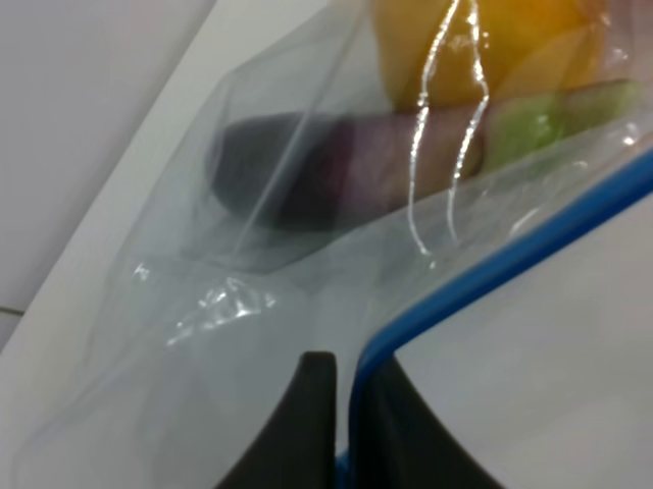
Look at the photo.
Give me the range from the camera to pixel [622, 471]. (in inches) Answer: 6.0
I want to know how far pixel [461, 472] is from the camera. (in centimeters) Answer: 8.1
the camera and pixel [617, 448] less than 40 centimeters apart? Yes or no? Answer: yes
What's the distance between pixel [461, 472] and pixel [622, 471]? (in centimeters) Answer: 9.3
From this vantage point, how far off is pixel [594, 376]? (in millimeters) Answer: 163
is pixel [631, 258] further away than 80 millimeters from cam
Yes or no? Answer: yes
